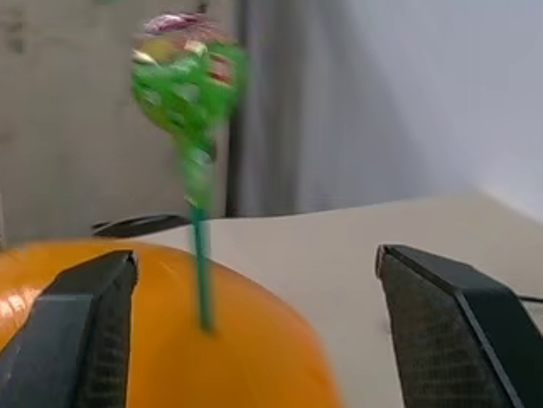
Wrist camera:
### How far off is the spot at (24, 169) from whoever took this picture?
96.0 centimeters.

### Which object lies further away from the lens, the spot at (103, 9) or the spot at (449, 354)?
The spot at (103, 9).

### how far away is the spot at (449, 294) from the camera in this shot
7.9 centimeters.

### Tell me how far into the scene the spot at (474, 380) sits, measured from the camera.
7.1 centimeters.

